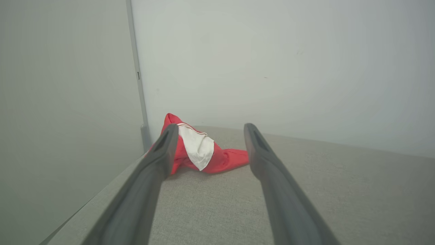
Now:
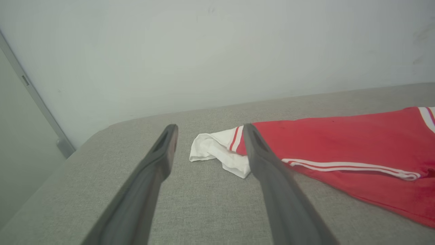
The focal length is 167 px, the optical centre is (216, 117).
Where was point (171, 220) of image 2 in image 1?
[254, 209]
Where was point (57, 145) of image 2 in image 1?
[141, 128]
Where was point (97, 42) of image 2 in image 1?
[199, 60]
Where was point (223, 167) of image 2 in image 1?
hidden
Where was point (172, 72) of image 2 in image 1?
[249, 95]
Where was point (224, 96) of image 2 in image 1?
[289, 126]
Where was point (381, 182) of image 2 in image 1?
out of view
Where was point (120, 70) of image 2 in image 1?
[209, 84]
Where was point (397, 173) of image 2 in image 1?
out of view
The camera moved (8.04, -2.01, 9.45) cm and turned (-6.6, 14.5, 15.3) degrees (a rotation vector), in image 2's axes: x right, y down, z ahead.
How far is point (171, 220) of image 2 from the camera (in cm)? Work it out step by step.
Match in image 1: (254, 209)
Lens distortion: small
Without the rotation = (254, 209) rotated by (6.6, -14.5, -15.3) degrees = (229, 176)
Shift in x = 229 − 171 = 58 px
Pixels from centre = 229 − 216 = 13 px
Depth = (focal length × move right − pixels from centre × move ahead) ÷ shift = (167 × 8.04 − 13 × 9.45) ÷ 58 = (1342.68 − 122.85) ÷ 58 = 1219.83 ÷ 58 = 21.0 cm
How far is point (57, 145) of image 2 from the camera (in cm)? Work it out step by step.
Match in image 1: (141, 128)
Lens distortion: too large to triangulate
Depth ≈ 67.7 cm
